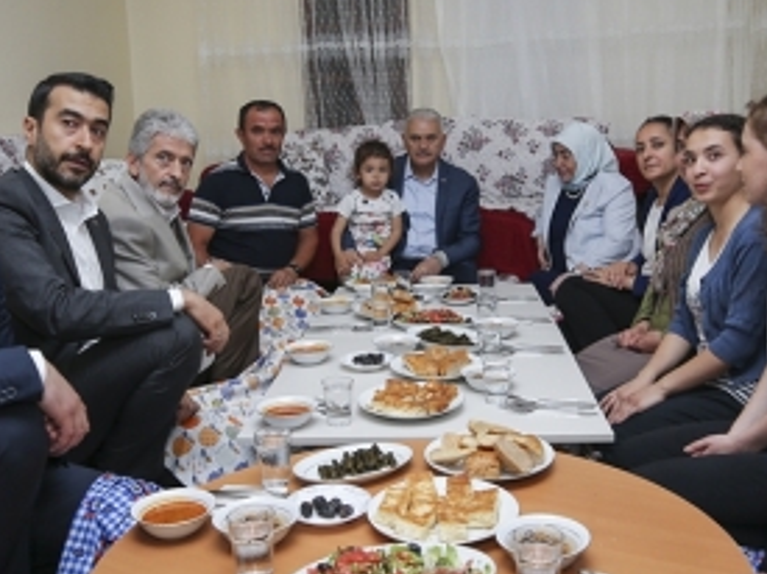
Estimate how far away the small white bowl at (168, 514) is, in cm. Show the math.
Edge pixels: (132, 513), (214, 504)
True size ~ 14.3 cm
Size in the image = sqrt((214 - 132)**2 + (513 - 504)**2) = 82 px
Focal length ~ 860 px
Depth = focal length * true size / size in the image = 860 * 14.3 / 82 = 150.0 cm
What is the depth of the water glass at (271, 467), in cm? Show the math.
Edge pixels: (271, 430), (276, 495)
True size ~ 12.6 cm
Size in the image = sqrt((276 - 271)**2 + (495 - 430)**2) = 65 px
Depth = focal length * true size / size in the image = 860 * 12.6 / 65 = 166.7 cm
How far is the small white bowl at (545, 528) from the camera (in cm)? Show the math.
Edge pixels: (496, 531), (590, 543)
True size ~ 15.3 cm
Size in the image = sqrt((590 - 496)**2 + (543 - 531)**2) = 95 px
Depth = focal length * true size / size in the image = 860 * 15.3 / 95 = 138.5 cm
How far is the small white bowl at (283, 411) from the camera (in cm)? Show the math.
Edge pixels: (258, 414), (315, 414)
True size ~ 13.7 cm
Size in the image = 315 - 258 = 57 px
Depth = focal length * true size / size in the image = 860 * 13.7 / 57 = 206.7 cm
